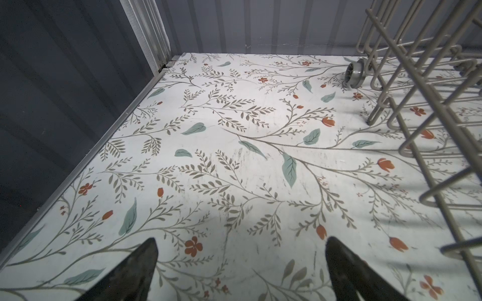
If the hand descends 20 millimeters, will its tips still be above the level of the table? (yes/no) Yes.
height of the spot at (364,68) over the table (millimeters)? 38
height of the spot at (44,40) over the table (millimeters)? 87
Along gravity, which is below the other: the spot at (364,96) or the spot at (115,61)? spot at (364,96)
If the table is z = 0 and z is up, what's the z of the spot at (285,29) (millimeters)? 29
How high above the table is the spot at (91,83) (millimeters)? 22
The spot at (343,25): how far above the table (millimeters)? 34
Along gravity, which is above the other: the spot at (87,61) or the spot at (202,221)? spot at (87,61)
